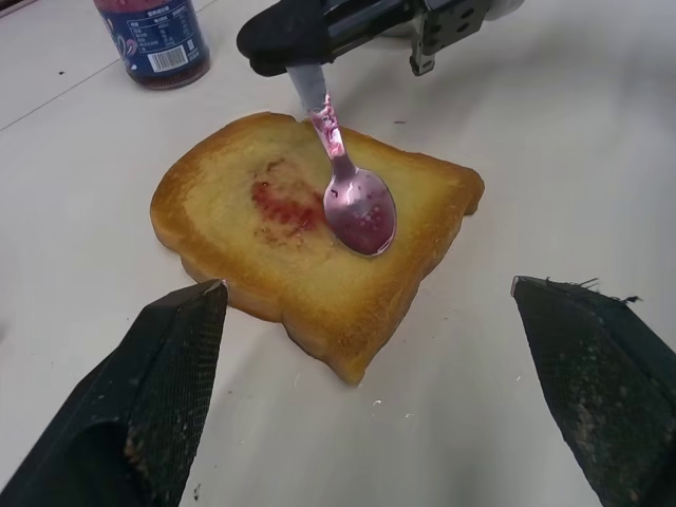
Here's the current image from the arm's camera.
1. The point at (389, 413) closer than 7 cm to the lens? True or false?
false
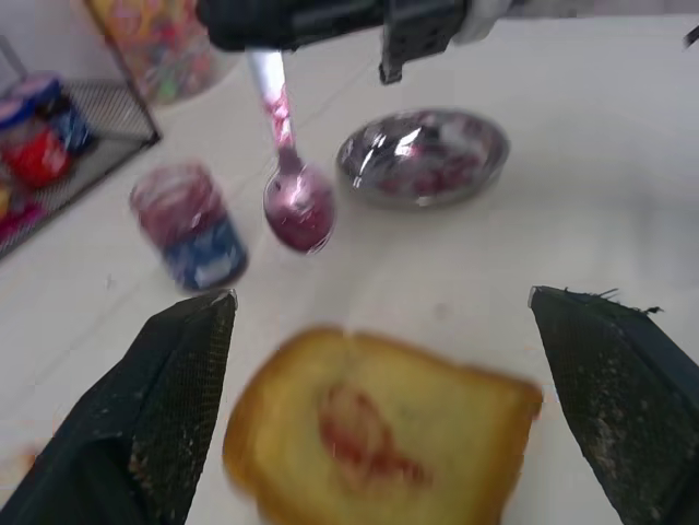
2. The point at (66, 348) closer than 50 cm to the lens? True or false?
true
